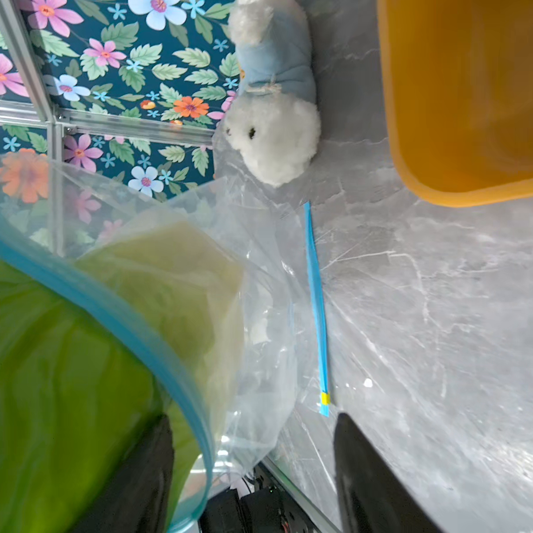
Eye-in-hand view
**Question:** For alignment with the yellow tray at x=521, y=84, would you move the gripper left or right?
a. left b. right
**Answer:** b. right

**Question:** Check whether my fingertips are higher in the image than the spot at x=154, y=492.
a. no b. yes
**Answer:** b. yes

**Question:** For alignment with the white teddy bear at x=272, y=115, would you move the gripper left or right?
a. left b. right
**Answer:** b. right

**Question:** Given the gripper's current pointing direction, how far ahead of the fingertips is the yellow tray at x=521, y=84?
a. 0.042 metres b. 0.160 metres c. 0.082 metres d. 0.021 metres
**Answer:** b. 0.160 metres

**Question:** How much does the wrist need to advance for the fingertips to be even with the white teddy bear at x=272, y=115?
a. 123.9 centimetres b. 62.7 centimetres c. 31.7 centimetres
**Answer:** c. 31.7 centimetres

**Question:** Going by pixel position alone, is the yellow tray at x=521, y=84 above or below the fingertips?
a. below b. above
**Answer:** b. above

